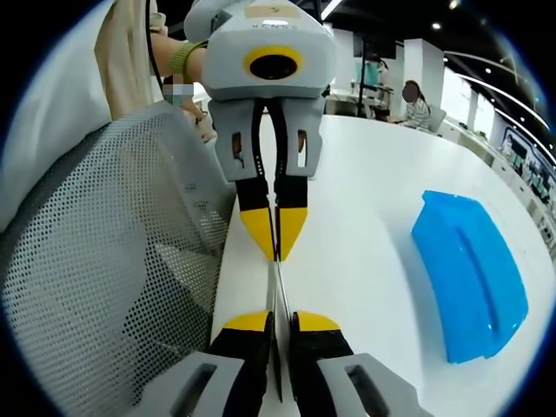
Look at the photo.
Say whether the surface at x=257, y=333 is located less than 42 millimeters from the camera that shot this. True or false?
false
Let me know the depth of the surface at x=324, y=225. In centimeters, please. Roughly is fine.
19 centimeters
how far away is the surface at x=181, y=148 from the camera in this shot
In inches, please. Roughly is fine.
7 inches
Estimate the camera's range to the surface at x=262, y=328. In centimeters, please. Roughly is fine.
8 centimeters
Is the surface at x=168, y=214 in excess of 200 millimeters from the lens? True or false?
false
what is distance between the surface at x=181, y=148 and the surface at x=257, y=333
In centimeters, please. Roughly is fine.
20 centimeters
